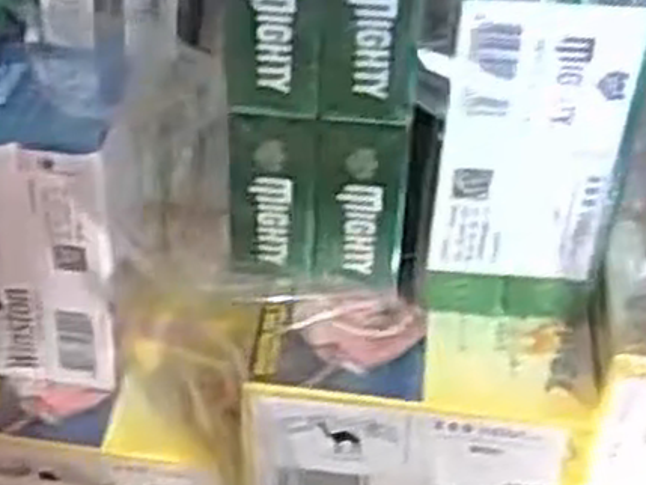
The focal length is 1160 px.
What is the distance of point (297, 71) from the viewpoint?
0.909ft

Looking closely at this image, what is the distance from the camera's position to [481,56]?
26.2cm

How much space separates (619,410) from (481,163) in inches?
2.92

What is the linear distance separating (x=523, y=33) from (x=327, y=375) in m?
0.098

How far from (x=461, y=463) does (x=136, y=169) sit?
0.116m

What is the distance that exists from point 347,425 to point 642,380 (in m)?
0.074

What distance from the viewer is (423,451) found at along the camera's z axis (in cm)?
29.9

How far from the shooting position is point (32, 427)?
1.107 ft

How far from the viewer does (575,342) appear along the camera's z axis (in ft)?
1.008

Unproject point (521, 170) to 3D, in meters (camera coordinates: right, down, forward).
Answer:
(0.047, -0.017, 0.281)

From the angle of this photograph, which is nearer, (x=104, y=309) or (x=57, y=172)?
(x=57, y=172)

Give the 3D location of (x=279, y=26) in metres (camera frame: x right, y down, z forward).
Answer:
(-0.010, -0.050, 0.269)

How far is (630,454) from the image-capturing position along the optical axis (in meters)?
0.308

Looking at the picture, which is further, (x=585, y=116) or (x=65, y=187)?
(x=65, y=187)

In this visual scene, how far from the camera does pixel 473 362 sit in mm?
300

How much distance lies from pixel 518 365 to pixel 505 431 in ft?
0.060

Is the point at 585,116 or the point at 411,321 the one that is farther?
the point at 411,321

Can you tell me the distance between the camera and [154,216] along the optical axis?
0.381 meters

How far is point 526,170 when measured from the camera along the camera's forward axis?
0.281 metres

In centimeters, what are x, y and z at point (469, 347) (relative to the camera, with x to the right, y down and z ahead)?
(3.7, 2.7, 30.4)
